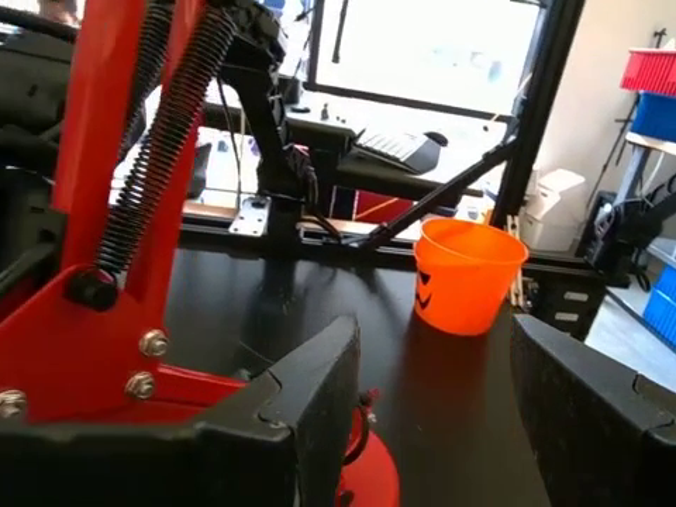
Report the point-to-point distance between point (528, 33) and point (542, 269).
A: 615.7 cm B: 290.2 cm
B: 290.2 cm

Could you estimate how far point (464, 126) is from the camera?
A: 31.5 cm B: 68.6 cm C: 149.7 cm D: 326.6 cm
D: 326.6 cm

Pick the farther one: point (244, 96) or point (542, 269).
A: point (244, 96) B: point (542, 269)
B: point (542, 269)

